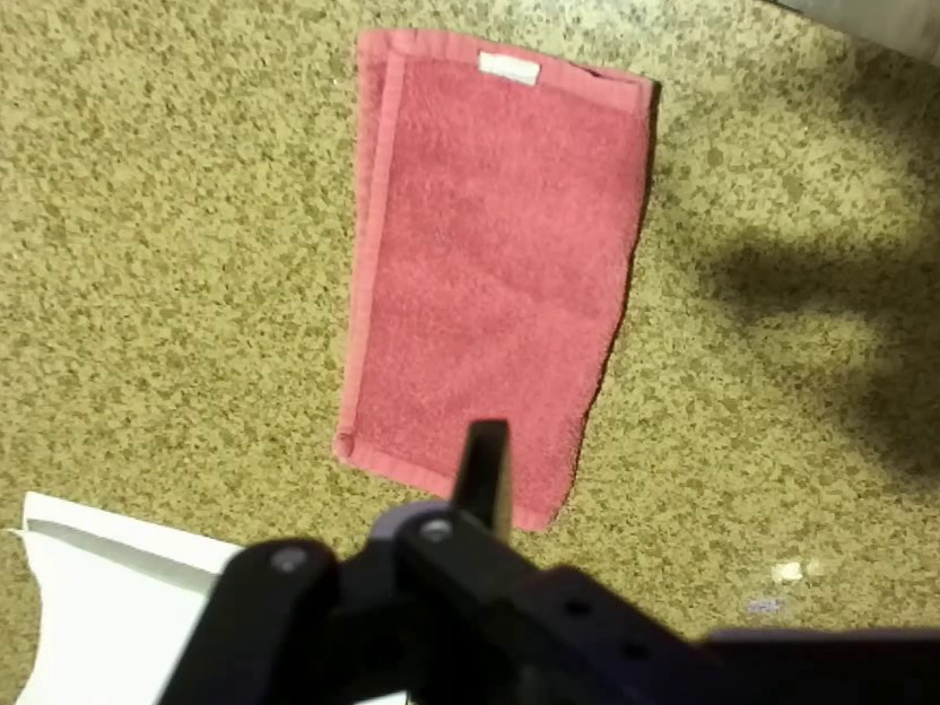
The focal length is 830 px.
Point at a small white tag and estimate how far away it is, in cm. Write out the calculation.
Location: (507, 68)
Edges: (478, 57), (538, 76)
Size in pixels = √((538 − 478)² + (76 − 57)²) = 63 px
Actual size ≈ 3.1 cm
Depth = focal length × actual size / size in pixels = 830 × 3.1 / 63 = 40.8 cm
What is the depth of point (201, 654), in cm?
9.0
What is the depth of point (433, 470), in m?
0.513
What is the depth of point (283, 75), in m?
0.422
